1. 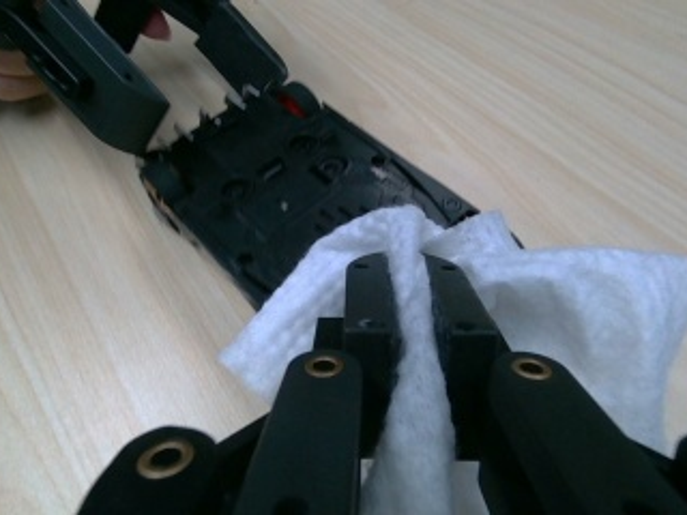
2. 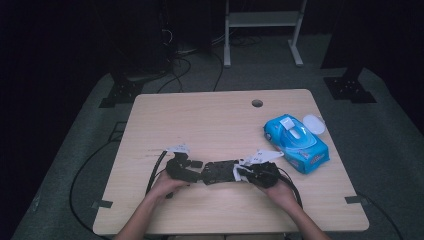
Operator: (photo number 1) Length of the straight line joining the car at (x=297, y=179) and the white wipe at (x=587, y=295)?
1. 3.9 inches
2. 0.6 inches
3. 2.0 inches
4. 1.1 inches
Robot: 1.
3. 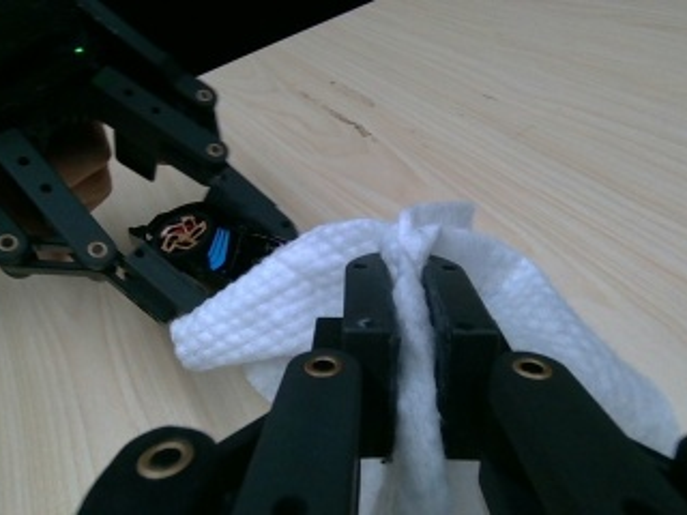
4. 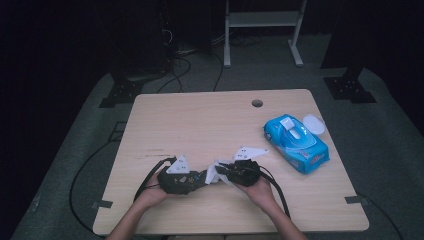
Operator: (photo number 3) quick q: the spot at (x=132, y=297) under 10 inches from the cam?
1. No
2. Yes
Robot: 2.
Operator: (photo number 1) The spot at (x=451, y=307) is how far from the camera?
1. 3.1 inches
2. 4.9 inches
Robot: 1.
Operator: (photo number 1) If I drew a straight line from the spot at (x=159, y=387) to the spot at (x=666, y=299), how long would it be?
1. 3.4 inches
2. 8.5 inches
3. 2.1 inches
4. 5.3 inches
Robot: 4.
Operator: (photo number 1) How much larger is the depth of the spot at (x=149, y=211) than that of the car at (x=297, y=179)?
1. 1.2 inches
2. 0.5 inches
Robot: 1.
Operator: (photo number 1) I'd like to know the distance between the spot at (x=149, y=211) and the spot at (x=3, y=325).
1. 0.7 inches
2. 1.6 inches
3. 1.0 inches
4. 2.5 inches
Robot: 4.
